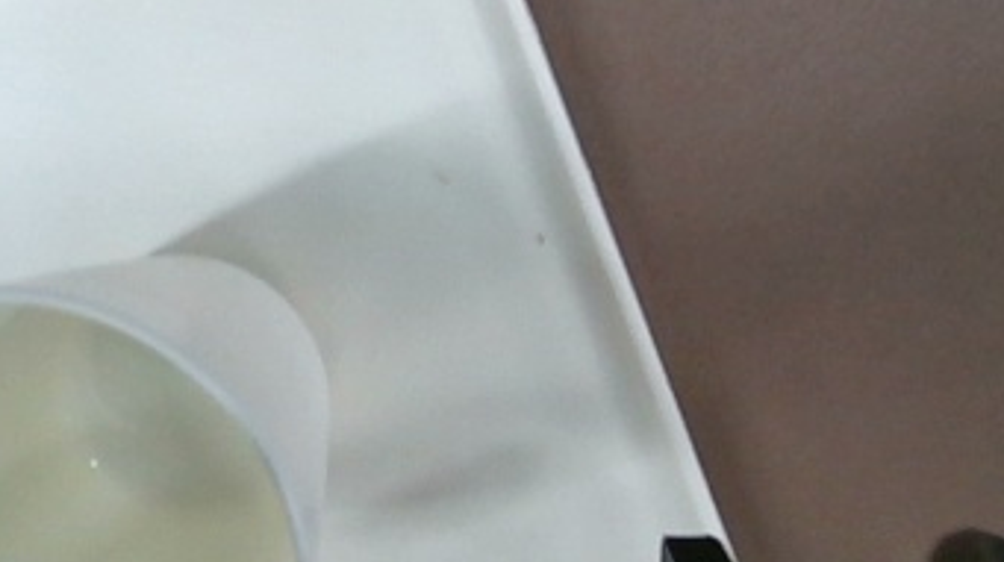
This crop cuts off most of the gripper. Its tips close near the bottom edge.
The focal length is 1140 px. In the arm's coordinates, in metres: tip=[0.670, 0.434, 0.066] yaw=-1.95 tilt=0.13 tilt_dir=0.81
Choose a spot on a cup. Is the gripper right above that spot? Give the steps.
Cup: at (42, 536)
Spot straight below the gripper: (323, 557)
Gap right in the picture ~ -0.056 m
Gap up in the picture ~ -0.011 m
Picture right, in the arm's axes = (cos(yaw), sin(yaw)) = (cos(-1.95), sin(-1.95)) = (-0.370, -0.929)
Picture up, in the arm's axes = (-sin(yaw), cos(yaw)) = (0.929, -0.370)
Move = gap right * picture right + gap up * picture up = -0.056 * (-0.370, -0.929) + (-0.011) * (0.929, -0.370) = (0.011, 0.056) m
Target = tip + move = (0.670, 0.434) + (0.011, 0.056) = (0.681, 0.490) m
Distance to move = sqrt(0.011**2 + 0.056**2) = 0.057 m
Lined up (within 0.02 m)? 0.057 >= 0.02, so no
